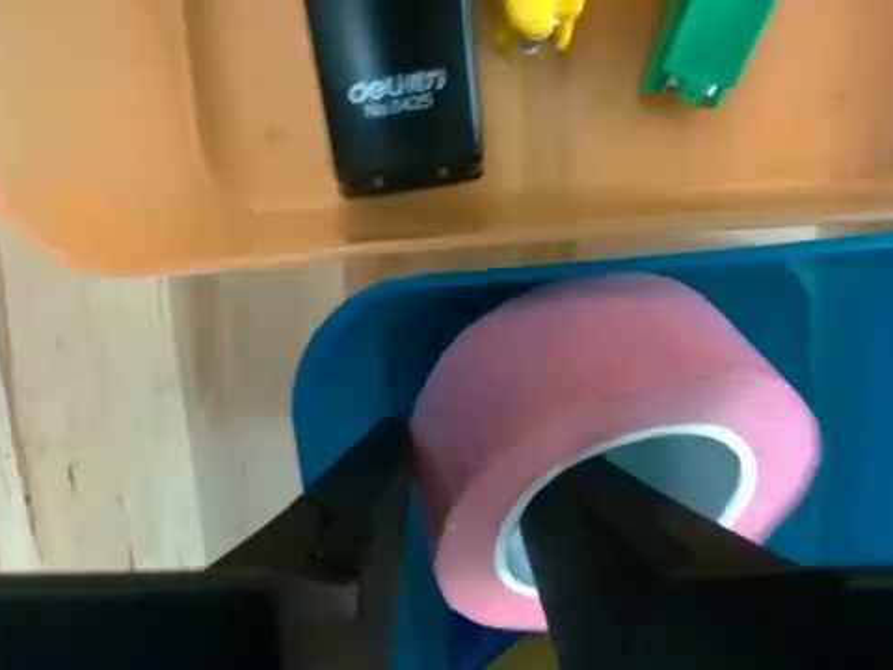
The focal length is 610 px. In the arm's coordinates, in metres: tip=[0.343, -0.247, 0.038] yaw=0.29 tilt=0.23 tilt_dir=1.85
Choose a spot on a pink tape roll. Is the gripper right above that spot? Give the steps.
Pink tape roll: pixel (622, 410)
Spot straight below the gripper: (465, 437)
Gap right in the image ≈ 0.017 m
Gap up in the image ≈ 0.013 m
Image right, in the arm's axes = (cos(yaw), sin(yaw)) = (cos(0.29), sin(0.29)) = (0.958, 0.286)
Image up, in the arm's axes = (-sin(yaw), cos(yaw)) = (-0.286, 0.958)
Move = gap right × image right + gap up × image up = 0.017 × (0.958, 0.286) + 0.013 × (-0.286, 0.958) = (0.013, 0.017) m
New position = tip + move = (0.343, -0.247) + (0.013, 0.017) = (0.356, -0.230) m
Length of the move = √(0.013² + 0.017²) = 0.021 m
Lined up (within 0.02 m)? 0.021 ≥ 0.02, so no
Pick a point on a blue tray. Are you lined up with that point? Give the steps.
Blue tray: pixel (882, 354)
Spot straight below the gripper: (465, 437)
Gap right in the image ≈ 0.102 m
Gap up in the image ≈ 0.009 m
Image right, in the arm's axes = (cos(yaw), sin(yaw)) = (cos(0.29), sin(0.29)) = (0.958, 0.286)
Image up, in the arm's axes = (-sin(yaw), cos(yaw)) = (-0.286, 0.958)
Move = gap right × image right + gap up × image up = 0.102 × (0.958, 0.286) + 0.009 × (-0.286, 0.958) = (0.095, 0.038) m
New position = tip + move = (0.343, -0.247) + (0.095, 0.038) = (0.438, -0.209) m
Length of the move = √(0.095² + 0.038²) = 0.102 m
Lined up (within 0.02 m)? 0.102 ≥ 0.02, so no
